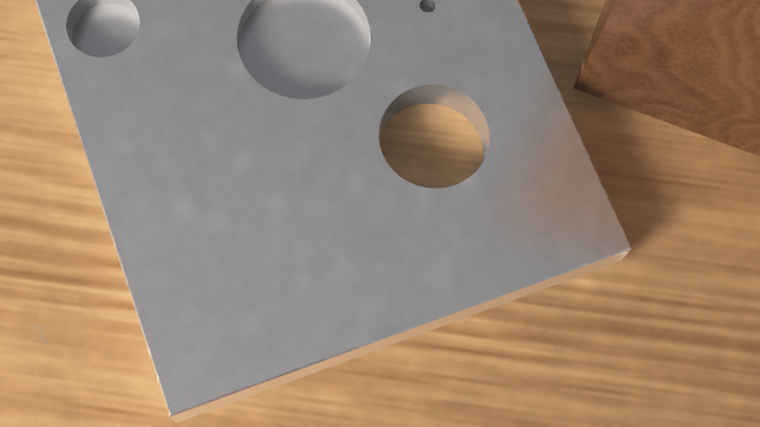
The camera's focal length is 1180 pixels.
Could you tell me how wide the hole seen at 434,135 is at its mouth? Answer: 1.3 in
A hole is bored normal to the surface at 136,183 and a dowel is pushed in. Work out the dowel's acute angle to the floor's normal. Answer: 0°
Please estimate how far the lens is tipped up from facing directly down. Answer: 17°
